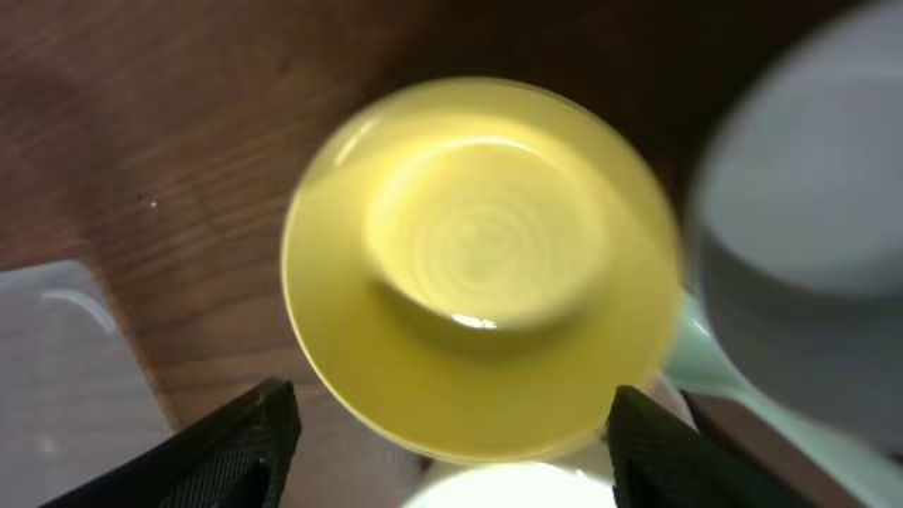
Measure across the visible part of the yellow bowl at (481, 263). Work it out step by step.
True size ≈ 13.1 cm
Opposite edges: (282, 270), (679, 270)
Apparent size = 679 − 282 = 397 px
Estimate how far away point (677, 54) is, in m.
0.152
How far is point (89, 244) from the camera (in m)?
0.209
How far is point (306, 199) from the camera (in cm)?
15.6
